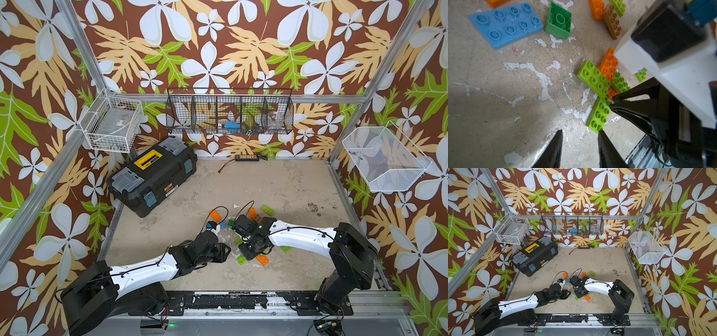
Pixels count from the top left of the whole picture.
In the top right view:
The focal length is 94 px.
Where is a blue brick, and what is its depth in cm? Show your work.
Pixel: (506, 24)
Opposite edges: (481, 33), (533, 10)
Span in the image = √((533 - 481)² + (33 - 10)²) = 57 px
Physical span ≈ 6.3 cm
Distance = focal length × physical span / span in the image = 94 × 6.3 / 57 = 10.4 cm
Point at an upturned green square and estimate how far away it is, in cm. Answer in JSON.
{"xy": [558, 22], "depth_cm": 12.8}
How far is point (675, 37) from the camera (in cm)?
5.6
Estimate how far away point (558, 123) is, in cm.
13.8
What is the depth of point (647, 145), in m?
0.276
